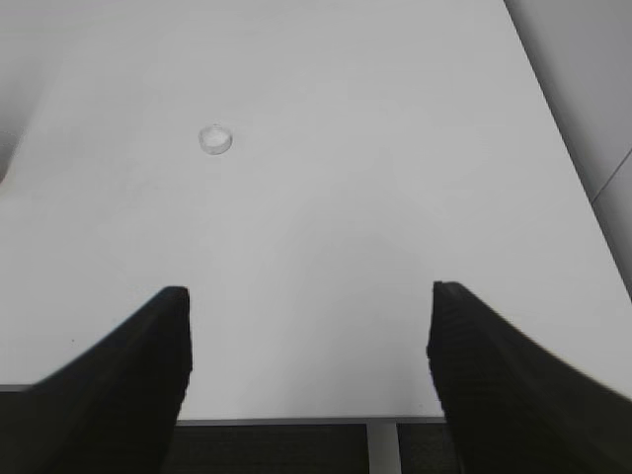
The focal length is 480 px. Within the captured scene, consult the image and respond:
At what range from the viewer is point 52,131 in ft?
1.564

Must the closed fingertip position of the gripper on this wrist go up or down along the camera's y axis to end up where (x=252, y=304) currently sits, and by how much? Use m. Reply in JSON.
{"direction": "down", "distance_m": 0.041}

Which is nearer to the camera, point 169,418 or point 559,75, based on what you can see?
point 169,418

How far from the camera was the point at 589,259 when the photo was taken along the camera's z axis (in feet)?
1.311

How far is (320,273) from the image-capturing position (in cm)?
38.9

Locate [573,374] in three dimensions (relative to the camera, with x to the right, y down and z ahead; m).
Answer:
(0.042, 0.025, 0.080)

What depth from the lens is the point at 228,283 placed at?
0.382 m

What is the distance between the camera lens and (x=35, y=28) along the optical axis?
22.61 inches

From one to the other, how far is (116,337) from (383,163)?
38.6 cm

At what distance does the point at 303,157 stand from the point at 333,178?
38mm

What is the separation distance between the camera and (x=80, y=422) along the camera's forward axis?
0.067 m

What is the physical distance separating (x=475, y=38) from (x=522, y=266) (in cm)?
30.5

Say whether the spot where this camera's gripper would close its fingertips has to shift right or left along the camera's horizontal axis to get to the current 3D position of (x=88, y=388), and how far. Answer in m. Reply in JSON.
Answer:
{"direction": "left", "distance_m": 0.034}

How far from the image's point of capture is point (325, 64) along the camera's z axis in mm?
540

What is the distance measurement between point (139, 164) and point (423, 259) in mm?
272

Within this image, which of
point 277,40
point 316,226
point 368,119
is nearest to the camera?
point 316,226

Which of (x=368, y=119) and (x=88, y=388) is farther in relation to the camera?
(x=368, y=119)

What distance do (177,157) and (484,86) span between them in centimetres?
32.8

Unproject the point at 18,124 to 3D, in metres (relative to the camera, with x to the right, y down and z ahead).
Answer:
(-0.296, -0.093, 0.482)

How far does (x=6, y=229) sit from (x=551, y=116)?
1.702 ft

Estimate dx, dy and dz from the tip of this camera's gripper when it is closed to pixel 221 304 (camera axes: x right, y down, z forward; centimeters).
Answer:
(-7.3, 4.1, 25.1)

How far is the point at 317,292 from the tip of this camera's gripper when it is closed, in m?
0.259

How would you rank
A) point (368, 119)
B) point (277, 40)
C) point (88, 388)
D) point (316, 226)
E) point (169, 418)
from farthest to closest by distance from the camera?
point (277, 40), point (368, 119), point (316, 226), point (169, 418), point (88, 388)

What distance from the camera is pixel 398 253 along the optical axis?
0.400 m

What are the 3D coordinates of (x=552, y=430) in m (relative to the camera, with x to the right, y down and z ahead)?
(0.031, 0.028, 0.065)

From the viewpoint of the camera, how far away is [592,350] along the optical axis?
1.168ft

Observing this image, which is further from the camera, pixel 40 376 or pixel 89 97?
pixel 89 97
